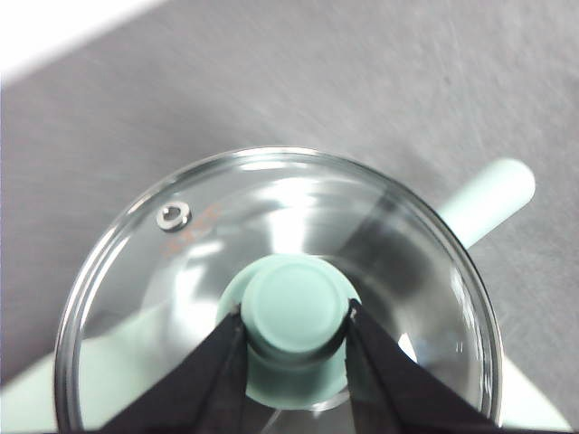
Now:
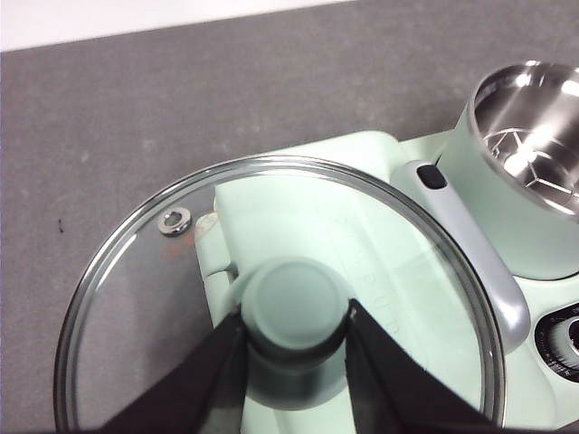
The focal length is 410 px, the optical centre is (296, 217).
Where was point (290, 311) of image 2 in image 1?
moved
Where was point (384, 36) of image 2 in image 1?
[139, 83]
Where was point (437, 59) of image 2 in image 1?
[215, 98]
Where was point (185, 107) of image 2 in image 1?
out of view
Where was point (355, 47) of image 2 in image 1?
[101, 114]
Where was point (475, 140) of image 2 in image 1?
hidden
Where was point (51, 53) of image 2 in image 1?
out of view
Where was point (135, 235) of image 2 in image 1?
moved
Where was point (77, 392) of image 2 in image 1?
moved
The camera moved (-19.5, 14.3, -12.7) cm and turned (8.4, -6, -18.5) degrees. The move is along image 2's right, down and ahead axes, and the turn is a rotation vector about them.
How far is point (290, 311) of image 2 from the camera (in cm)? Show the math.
In image 1: it moved, so can't triangulate
Depth by eye ≈ 10.7 cm
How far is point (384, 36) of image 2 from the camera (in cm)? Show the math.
In image 1: (139, 83)
Lens distortion: small
Corrected for the turn = (139, 83) rotated by (-8.4, 6, 18.5) degrees = (229, 116)
Disparity in x = 229 − 384 = -155 px
Pixels from centre = 229 − 296 = -67 px
Depth = (focal length × move right − pixels from centre × move ahead) / disparity = (410 × (-19.5) − (-67) × (-12.7)) / (-155) = (-7995 − 850.9) / (-155) = -8845.9 / (-155) = 57.1 cm
